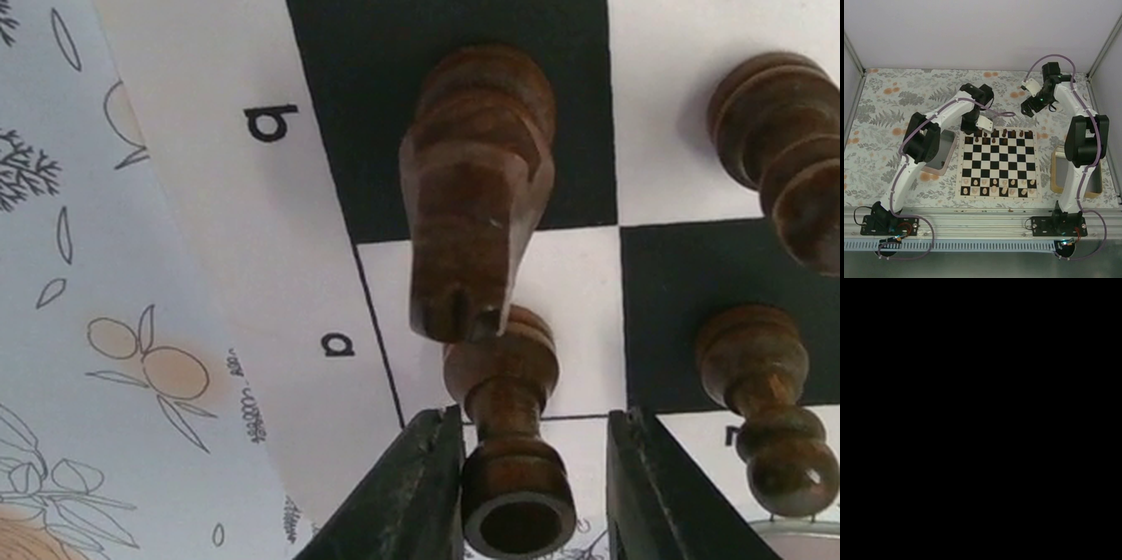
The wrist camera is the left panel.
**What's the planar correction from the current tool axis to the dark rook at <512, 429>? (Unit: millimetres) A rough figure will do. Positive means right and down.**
(-3, -4)

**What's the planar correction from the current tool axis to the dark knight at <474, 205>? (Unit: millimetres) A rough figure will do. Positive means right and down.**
(-5, -45)

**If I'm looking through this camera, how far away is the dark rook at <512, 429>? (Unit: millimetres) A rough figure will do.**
93

